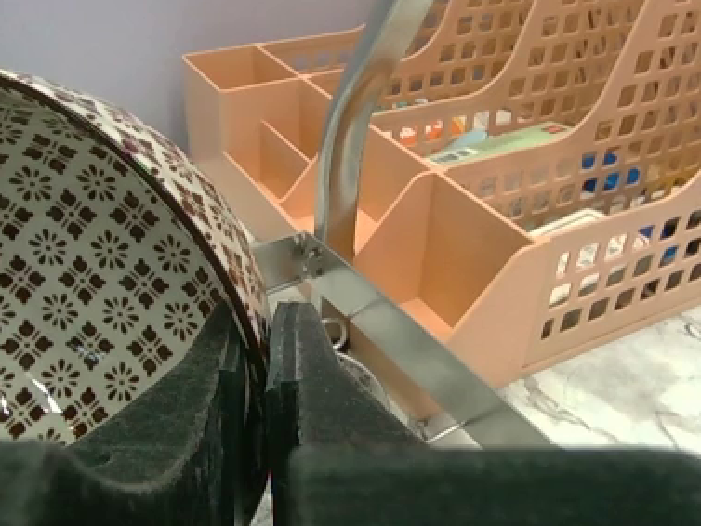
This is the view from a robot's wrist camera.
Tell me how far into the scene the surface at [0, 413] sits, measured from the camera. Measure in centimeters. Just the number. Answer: 16.7
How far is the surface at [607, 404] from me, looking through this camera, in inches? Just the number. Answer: 15.4
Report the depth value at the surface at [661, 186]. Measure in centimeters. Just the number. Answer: 53.1
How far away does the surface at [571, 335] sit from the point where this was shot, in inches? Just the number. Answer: 16.1
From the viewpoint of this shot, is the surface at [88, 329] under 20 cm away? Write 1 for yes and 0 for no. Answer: 1
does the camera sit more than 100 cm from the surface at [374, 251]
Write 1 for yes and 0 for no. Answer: 0
